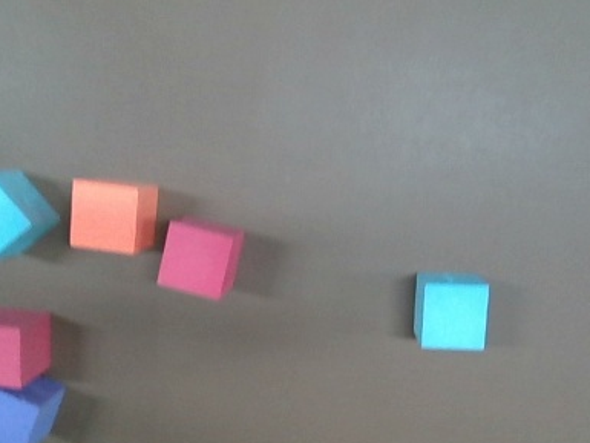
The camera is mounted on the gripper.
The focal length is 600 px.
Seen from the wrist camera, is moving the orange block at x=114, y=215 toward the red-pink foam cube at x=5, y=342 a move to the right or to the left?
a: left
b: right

a: left

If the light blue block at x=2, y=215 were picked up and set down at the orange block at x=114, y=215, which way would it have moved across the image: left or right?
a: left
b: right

b: right

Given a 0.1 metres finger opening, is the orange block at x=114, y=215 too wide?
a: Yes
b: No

b: No

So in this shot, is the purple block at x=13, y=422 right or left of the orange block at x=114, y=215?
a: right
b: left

b: left

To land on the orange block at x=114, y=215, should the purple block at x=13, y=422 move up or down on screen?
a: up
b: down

a: up

